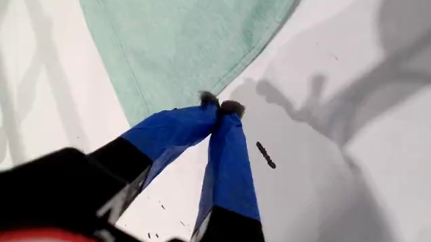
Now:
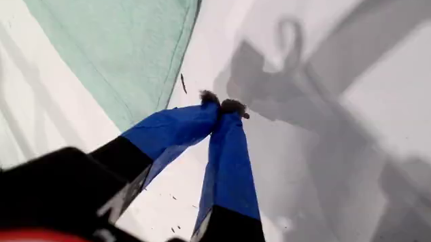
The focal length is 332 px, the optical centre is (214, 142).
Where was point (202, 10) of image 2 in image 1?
[265, 56]
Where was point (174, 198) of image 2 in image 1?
[164, 206]
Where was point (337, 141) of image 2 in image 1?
[354, 227]
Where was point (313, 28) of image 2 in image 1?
[371, 126]
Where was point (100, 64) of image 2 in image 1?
[131, 51]
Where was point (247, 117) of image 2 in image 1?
[273, 170]
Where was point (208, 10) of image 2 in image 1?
[272, 59]
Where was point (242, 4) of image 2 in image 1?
[309, 71]
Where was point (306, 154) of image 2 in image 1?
[319, 226]
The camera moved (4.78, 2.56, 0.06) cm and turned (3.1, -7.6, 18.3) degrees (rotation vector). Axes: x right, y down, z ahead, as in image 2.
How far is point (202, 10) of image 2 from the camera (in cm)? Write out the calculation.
Same point in image 1: (265, 56)
Lens distortion: small
With the camera's turn undone = (265, 56) rotated by (-3.1, 7.6, -18.3) degrees = (282, 54)
Disparity in x = 282 - 202 = 80 px
Pixels from centre = 282 - 214 = 68 px
Depth = (focal length * move right - pixels from centre * move ahead) / disparity = (332 * 4.78 - 68 * 0.06) / 80 = (1586.96 - 4.08) / 80 = 1582.88 / 80 = 19.8 cm
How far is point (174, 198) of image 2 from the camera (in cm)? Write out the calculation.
Same point in image 1: (164, 206)
Lens distortion: small
With the camera's turn undone = (164, 206) rotated by (-3.1, 7.6, -18.3) degrees = (233, 230)
Disparity in x = 233 - 174 = 59 px
Pixels from centre = 233 - 214 = 19 px
Depth = (focal length * move right - pixels from centre * move ahead) / disparity = (332 * 4.78 - 19 * 0.06) / 59 = (1586.96 - 1.14) / 59 = 1585.82 / 59 = 26.9 cm
